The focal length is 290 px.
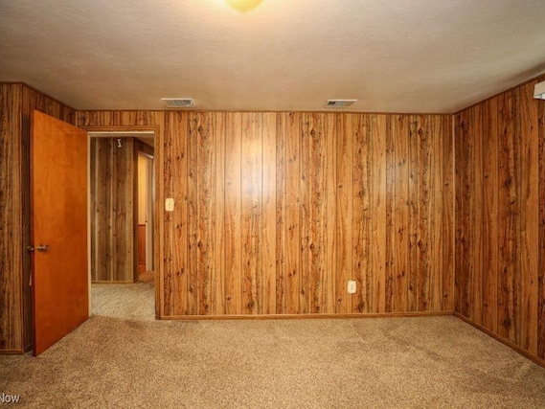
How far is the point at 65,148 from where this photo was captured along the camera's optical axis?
2.89 meters

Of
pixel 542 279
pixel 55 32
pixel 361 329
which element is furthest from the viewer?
pixel 361 329

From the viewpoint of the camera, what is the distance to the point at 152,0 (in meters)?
1.47

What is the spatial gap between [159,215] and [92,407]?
6.08 feet

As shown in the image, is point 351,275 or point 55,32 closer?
point 55,32

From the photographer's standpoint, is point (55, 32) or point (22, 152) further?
point (22, 152)

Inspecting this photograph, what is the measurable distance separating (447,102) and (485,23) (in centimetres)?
148

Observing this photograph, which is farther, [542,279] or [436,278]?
[436,278]

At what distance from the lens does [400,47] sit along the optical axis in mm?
1922

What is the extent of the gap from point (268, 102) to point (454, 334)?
9.93ft

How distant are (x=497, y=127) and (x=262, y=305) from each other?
3023 millimetres

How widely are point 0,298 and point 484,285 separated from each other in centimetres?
458

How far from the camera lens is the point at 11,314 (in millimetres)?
2552

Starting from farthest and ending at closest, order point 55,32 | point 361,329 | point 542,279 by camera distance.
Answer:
point 361,329 → point 542,279 → point 55,32

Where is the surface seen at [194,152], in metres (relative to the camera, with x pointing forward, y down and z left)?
(3.31, -0.59, 0.89)

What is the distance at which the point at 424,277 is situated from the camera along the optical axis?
3.40m

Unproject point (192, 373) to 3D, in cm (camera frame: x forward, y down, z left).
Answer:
(224, 131, 63)

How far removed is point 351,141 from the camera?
336 cm

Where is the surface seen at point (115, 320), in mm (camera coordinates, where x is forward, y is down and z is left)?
(3253, 1304, 1768)

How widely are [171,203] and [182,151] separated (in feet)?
1.98

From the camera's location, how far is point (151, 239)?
18.9 ft

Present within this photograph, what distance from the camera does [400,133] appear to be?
3.39 metres

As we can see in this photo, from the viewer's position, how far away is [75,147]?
3051 mm
